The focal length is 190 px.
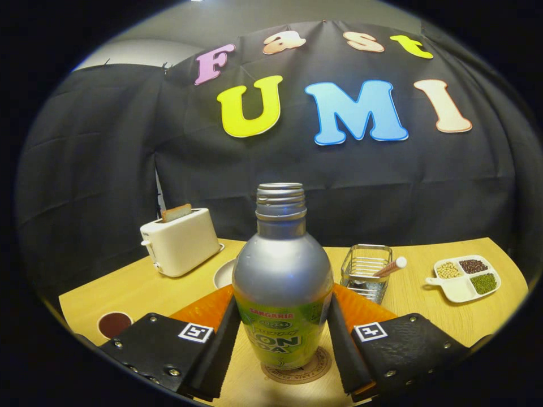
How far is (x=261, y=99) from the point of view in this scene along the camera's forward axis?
0.622m

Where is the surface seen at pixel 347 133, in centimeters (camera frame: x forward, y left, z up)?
(52.1, -23.8, 26.1)

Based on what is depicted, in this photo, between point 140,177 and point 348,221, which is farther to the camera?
point 140,177

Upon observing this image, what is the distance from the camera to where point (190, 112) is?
2.566 feet

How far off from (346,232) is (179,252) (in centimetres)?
52.6

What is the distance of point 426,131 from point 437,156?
10.2 centimetres

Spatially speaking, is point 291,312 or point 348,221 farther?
point 348,221

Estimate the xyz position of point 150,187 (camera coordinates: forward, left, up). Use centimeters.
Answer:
(92.9, 71.8, 11.6)

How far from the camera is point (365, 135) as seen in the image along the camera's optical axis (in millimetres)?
497

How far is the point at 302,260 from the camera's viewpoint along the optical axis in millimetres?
92

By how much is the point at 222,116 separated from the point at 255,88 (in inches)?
7.84

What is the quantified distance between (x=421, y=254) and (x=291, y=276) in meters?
0.423

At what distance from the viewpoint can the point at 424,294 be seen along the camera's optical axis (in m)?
0.192

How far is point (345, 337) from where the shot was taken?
0.209 feet

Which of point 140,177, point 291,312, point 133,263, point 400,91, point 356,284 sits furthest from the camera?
point 140,177

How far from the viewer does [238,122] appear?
2.237 feet

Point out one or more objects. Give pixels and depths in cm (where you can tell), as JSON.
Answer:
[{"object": "white toaster", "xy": [181, 242], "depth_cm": 46.3}, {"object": "silver bottle", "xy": [282, 271], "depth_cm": 8.8}, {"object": "white plate", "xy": [224, 275], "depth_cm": 39.2}, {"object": "cup", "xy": [113, 324]}, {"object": "round brown coaster", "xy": [313, 368]}, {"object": "wire basket", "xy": [365, 270]}]

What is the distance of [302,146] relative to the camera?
1.942 feet
